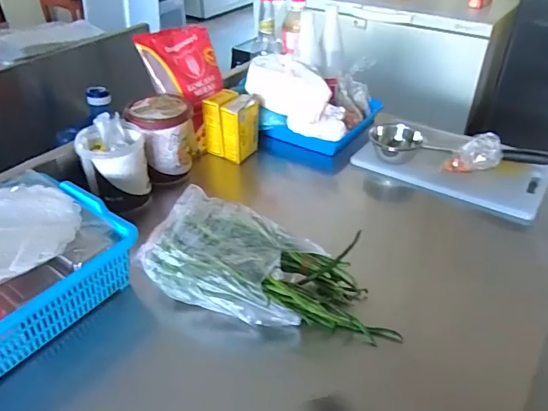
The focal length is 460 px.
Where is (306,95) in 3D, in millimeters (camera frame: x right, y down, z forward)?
(67, -229, 950)

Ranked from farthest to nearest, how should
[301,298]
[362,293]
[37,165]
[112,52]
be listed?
[112,52], [37,165], [362,293], [301,298]

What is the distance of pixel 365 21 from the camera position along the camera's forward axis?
2.054 metres

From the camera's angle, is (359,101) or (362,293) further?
(359,101)

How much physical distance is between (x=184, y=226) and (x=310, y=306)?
21.1cm

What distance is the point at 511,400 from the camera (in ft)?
1.745

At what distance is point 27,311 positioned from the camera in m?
0.539

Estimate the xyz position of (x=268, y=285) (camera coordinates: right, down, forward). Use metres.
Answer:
(-0.007, 0.106, 0.601)

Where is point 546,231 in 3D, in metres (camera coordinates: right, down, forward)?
(0.449, 0.043, 0.753)

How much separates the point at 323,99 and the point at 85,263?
57.2 cm

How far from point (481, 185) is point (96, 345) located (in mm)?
736

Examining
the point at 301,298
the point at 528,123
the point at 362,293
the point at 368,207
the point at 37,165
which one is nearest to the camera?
the point at 301,298

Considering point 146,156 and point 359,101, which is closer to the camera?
point 146,156

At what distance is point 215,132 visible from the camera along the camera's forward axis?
3.109ft

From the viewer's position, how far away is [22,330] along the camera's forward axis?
549mm

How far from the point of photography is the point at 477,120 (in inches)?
84.81

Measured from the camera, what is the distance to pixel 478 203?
847mm

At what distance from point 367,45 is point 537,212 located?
1.518m

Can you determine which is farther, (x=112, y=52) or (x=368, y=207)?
(x=112, y=52)

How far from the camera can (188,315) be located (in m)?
0.667

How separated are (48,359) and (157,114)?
1.485 feet

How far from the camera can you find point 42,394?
1.960 ft

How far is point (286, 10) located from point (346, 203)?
1.549 ft
